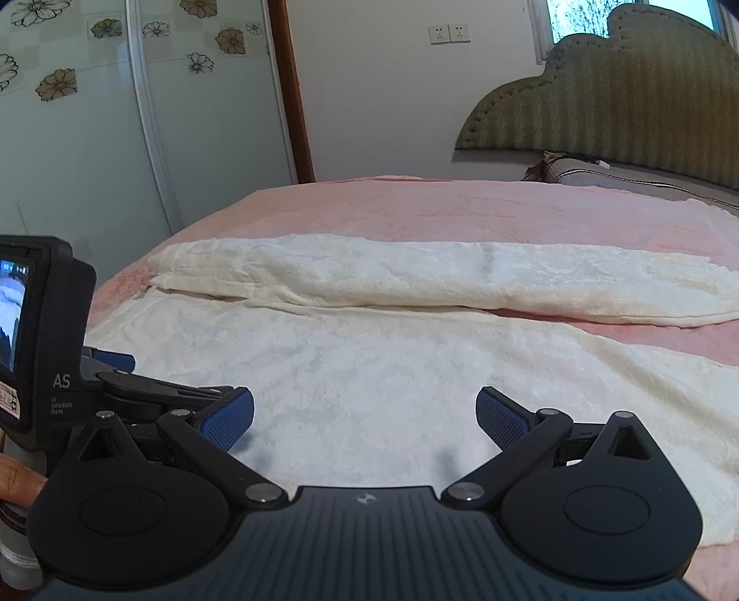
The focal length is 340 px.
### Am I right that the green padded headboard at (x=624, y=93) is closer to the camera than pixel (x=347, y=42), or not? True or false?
True.

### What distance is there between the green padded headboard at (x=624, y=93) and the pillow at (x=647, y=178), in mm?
Around 375 millimetres.

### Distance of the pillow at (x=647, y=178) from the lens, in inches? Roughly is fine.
Around 36 inches.

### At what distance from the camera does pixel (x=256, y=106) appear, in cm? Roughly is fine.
Around 118 centimetres.

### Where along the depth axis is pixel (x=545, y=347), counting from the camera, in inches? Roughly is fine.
Around 9 inches.

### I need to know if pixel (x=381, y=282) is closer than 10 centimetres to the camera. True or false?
False.

